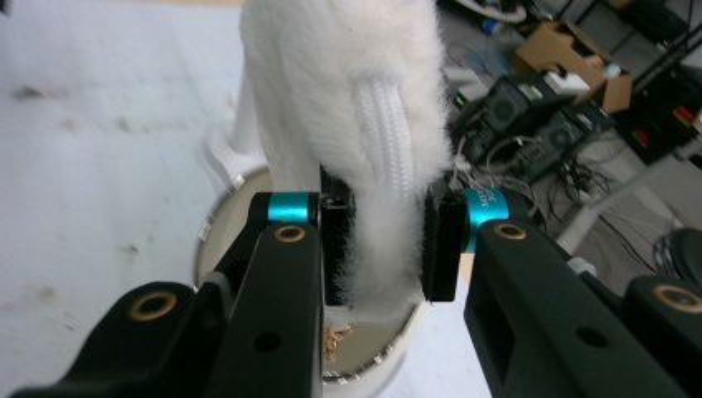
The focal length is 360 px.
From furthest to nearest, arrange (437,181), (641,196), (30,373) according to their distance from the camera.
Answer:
1. (641,196)
2. (30,373)
3. (437,181)

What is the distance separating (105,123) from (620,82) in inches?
103.18

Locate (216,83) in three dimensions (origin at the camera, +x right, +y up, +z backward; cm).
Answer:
(-14.0, 11.9, -37.4)

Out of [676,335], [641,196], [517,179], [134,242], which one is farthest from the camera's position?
[641,196]

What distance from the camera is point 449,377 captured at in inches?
10.88

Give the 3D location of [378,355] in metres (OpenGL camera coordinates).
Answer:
(0.013, -0.074, -0.168)

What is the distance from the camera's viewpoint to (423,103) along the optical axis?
10.4 centimetres

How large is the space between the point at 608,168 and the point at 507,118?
1.01 metres

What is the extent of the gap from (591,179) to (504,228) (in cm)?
200.5

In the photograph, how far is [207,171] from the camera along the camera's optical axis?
309mm

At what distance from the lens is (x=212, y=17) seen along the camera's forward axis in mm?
439

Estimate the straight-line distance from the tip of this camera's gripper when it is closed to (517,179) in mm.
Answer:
1674

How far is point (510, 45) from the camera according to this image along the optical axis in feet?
8.24

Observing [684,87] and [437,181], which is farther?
[684,87]

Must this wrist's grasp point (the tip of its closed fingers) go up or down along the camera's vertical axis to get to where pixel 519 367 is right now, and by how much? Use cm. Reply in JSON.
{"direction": "down", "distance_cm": 2.2}

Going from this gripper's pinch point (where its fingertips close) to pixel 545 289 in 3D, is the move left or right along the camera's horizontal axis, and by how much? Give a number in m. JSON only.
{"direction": "right", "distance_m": 0.024}

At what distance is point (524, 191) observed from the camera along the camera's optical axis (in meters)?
1.58

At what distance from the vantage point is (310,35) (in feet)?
0.32

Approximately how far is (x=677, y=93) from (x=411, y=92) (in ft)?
9.27

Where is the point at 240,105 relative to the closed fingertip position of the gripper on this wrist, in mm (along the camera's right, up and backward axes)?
(-95, 80, -171)

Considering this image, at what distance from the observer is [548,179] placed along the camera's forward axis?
1718 mm

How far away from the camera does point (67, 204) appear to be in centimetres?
25.2

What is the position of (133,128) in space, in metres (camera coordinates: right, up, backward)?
(-0.186, 0.060, -0.307)

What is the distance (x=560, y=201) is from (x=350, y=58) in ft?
6.01

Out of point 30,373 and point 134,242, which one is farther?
point 134,242

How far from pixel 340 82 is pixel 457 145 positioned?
157.9cm
